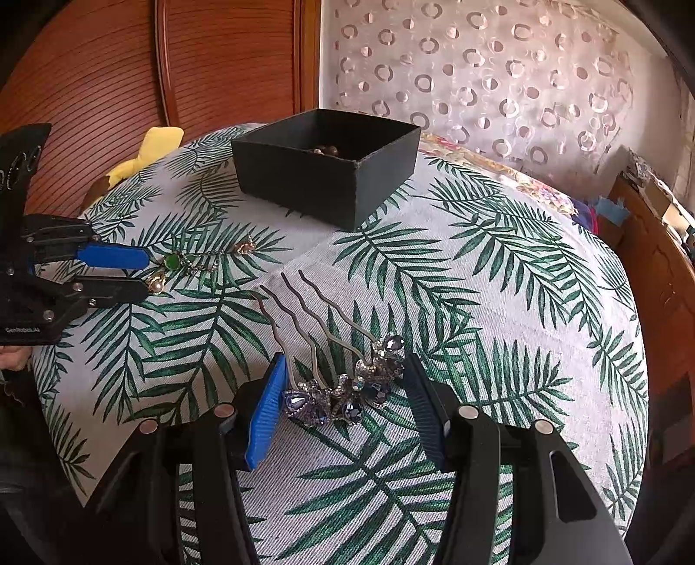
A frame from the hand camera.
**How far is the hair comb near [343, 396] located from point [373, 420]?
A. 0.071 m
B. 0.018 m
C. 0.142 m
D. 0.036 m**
B

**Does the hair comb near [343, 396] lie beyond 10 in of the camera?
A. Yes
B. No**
B

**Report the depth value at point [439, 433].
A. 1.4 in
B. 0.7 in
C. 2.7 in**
C

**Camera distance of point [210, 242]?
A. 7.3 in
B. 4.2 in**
A

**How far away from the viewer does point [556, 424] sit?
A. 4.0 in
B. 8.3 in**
A

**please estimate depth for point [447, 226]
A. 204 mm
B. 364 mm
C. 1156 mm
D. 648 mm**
A

